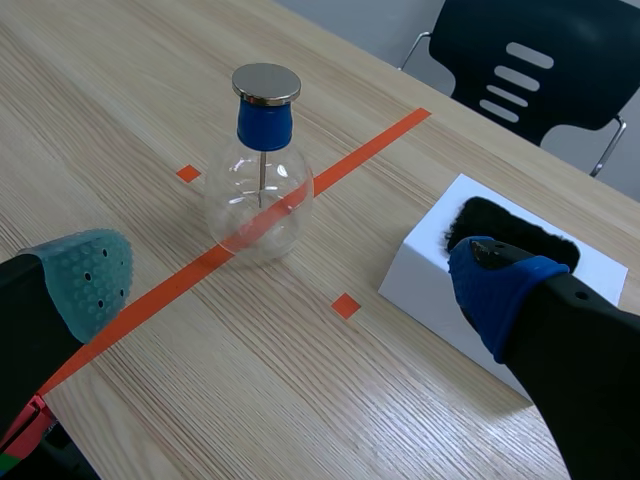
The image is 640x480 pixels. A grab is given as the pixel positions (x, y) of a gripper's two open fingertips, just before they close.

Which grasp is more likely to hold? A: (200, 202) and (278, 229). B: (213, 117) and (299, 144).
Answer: B

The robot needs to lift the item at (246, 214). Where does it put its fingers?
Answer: [[218, 130], [316, 123]]

